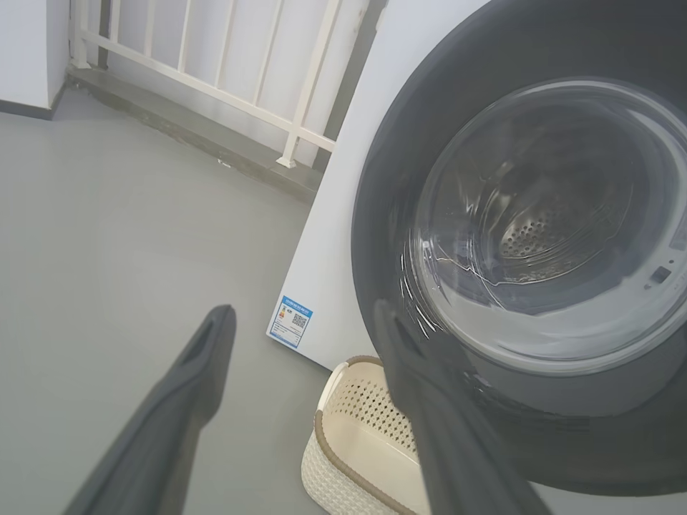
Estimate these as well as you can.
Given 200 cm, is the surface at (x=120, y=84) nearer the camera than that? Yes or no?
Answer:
Yes.
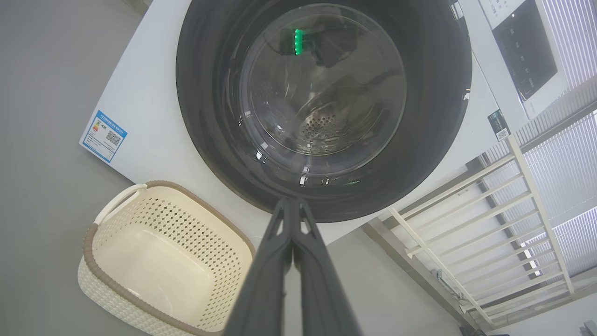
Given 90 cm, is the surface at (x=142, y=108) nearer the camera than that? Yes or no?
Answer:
Yes.
